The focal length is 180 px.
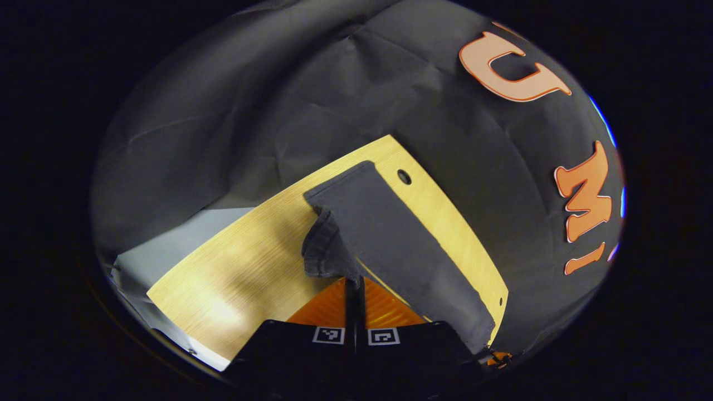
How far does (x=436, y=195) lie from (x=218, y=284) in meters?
0.624

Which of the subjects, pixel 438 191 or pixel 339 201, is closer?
pixel 339 201

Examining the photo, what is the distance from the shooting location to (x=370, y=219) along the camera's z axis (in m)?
0.365

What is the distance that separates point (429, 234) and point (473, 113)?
408 mm

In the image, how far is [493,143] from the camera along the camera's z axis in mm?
365

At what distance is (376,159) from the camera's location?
1.545ft

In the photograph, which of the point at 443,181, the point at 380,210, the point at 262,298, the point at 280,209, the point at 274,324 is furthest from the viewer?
the point at 443,181

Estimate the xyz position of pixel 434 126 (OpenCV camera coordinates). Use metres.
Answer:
(0.236, -0.267, 0.455)

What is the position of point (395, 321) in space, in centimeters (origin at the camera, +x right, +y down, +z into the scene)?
(2.1, 7.2, 7.4)

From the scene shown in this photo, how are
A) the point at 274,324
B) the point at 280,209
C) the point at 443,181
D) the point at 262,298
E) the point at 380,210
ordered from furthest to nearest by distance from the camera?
1. the point at 443,181
2. the point at 380,210
3. the point at 280,209
4. the point at 262,298
5. the point at 274,324

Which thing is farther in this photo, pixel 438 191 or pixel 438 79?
pixel 438 191

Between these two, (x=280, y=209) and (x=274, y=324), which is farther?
(x=280, y=209)

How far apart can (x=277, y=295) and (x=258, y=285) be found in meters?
0.032

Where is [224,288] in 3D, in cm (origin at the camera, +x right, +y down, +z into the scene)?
(-18.5, 13.5, 17.0)

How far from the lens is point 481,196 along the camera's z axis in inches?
19.14

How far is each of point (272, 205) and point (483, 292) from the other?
2.575ft

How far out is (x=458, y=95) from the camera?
348 mm

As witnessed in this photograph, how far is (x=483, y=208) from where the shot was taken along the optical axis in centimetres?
50.5

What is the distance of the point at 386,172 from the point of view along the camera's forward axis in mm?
466

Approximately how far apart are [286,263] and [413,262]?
272 millimetres

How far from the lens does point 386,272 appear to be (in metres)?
0.324

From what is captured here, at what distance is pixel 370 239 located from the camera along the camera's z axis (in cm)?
34.1

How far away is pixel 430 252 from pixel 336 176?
0.313 meters
